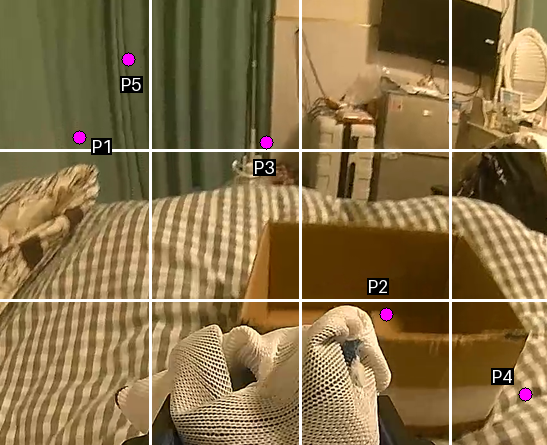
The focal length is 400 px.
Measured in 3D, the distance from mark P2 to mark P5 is 216 cm.
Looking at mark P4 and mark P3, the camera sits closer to mark P4.
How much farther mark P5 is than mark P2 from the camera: 161 cm.
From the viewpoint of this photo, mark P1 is 175 cm away.
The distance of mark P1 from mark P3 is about 105 cm.
